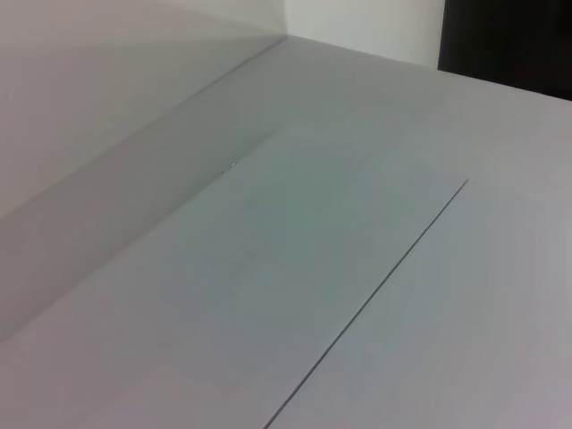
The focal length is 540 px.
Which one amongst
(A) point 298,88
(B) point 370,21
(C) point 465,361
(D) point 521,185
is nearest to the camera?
(C) point 465,361

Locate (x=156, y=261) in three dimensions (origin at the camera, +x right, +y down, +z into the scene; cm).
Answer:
(-20.1, 7.3, 89.1)

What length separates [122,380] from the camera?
0.721m

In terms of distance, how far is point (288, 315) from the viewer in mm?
777

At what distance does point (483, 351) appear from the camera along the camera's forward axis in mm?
705

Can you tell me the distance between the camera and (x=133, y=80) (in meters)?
1.170

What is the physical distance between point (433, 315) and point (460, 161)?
38.5 centimetres

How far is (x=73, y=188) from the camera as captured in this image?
1.076m

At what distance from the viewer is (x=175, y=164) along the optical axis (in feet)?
3.642

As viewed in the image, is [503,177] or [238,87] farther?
[238,87]

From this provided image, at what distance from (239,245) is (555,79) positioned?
6.308ft

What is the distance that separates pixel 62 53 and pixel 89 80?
0.264 feet

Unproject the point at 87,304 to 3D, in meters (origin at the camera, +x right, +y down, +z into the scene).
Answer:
(-0.292, 0.133, 0.831)

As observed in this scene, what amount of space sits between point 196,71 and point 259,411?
2.932ft

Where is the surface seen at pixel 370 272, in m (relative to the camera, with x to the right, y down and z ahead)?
(0.138, 0.084, 0.829)

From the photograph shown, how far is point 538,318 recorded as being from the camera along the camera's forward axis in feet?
2.417

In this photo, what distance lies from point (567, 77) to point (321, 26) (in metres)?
1.179

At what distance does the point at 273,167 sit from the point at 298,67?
453 millimetres

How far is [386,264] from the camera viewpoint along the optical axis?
83.9cm

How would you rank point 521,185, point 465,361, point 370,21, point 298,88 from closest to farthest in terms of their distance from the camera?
1. point 465,361
2. point 521,185
3. point 298,88
4. point 370,21

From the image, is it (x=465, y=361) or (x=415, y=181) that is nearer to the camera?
(x=465, y=361)

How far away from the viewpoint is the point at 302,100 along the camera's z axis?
127.7 cm

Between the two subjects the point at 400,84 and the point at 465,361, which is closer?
the point at 465,361
